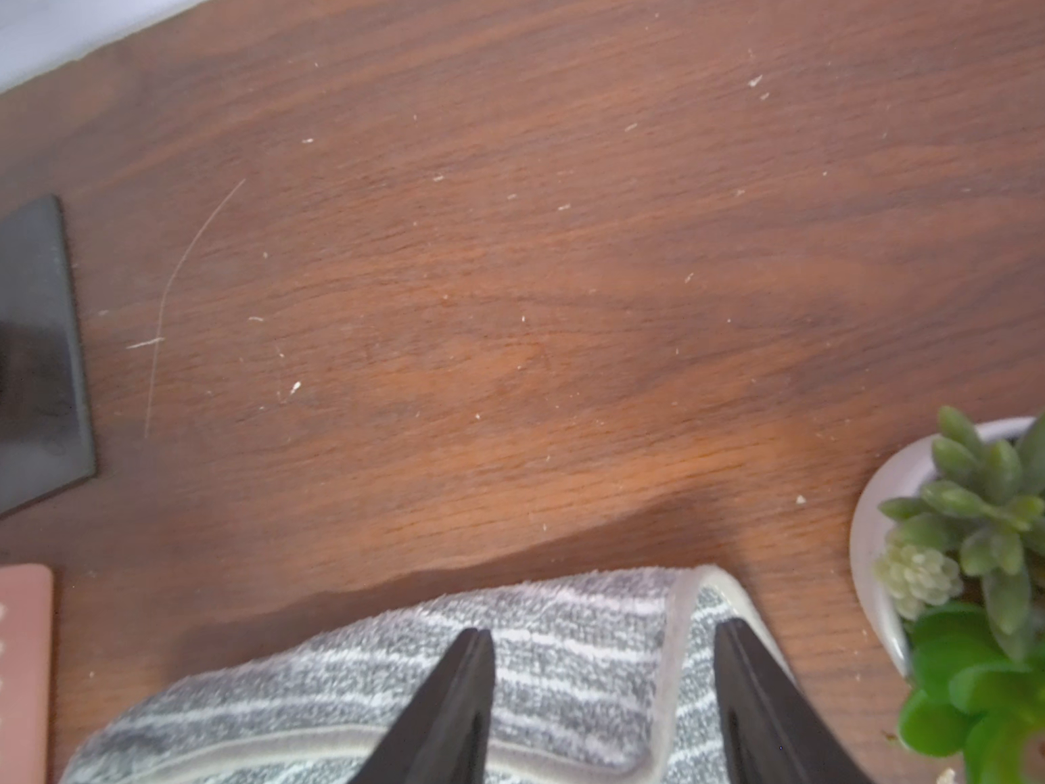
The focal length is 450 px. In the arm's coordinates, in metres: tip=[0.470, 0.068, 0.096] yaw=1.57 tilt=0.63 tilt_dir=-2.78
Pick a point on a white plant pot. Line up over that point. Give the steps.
White plant pot: pixel (908, 470)
Going straight down, the gripper lands at: (624, 578)
Gap right in the picture ≈ 0.081 m
Gap up in the picture ≈ 0.034 m
Picture right, in the arm's axes = (cos(yaw), sin(yaw)) = (cos(1.57), sin(1.57)) = (0.001, 1.000)
Picture up, in the arm's axes = (-sin(yaw), cos(yaw)) = (-1.000, 0.001)
Move = gap right · picture right + gap up · picture up = 0.081 · (0.001, 1.000) + 0.034 · (-1.000, 0.001) = (-0.034, 0.081) m
Target = tip + move = (0.470, 0.068) + (-0.034, 0.081) = (0.436, 0.149) m
Length of the move = √((-0.034)² + 0.081²) = 0.088 m
Lined up before the move (within 0.02 m)? 0.088 ≥ 0.02, so no
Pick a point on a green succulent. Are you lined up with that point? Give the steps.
Green succulent: pixel (994, 707)
Going straight down, the gripper lands at: (624, 578)
Gap right in the picture ≈ 0.079 m
Gap up in the picture ≈ -0.008 m
Picture right, in the arm's axes = (cos(yaw), sin(yaw)) = (cos(1.57), sin(1.57)) = (0.001, 1.000)
Picture up, in the arm's axes = (-sin(yaw), cos(yaw)) = (-1.000, 0.001)
Move = gap right · picture right + gap up · picture up = 0.079 · (0.001, 1.000) + (-0.008) · (-1.000, 0.001) = (0.008, 0.079) m
Target = tip + move = (0.470, 0.068) + (0.008, 0.079) = (0.478, 0.147) m
Length of the move = √(0.008² + 0.079²) = 0.079 m
Lined up (within 0.02 m)? 0.079 ≥ 0.02, so no
